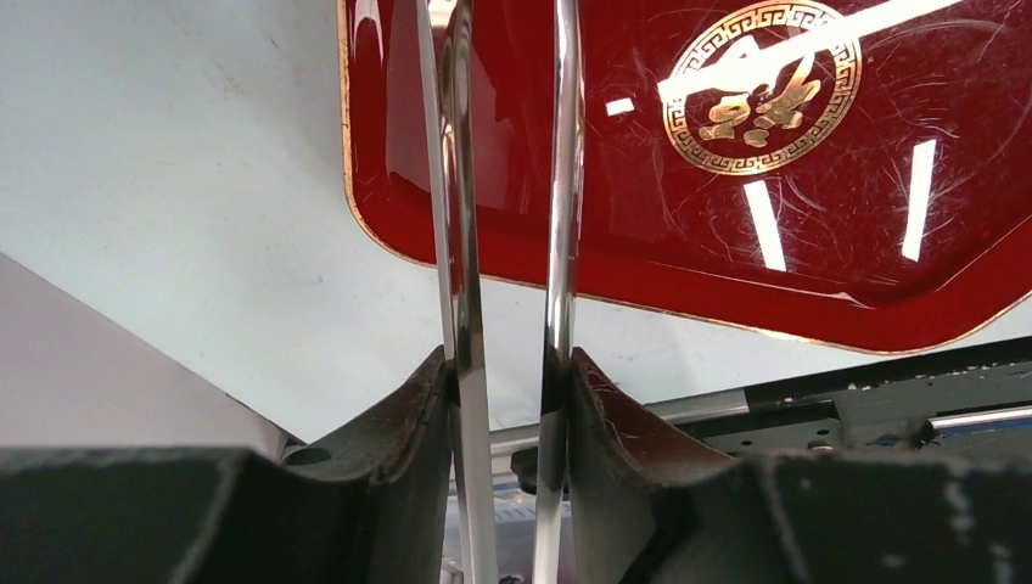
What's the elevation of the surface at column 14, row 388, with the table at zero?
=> 2.5 cm
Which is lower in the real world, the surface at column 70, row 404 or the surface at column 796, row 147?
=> the surface at column 796, row 147
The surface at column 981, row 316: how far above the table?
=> 1.9 cm
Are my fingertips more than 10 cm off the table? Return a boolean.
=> false
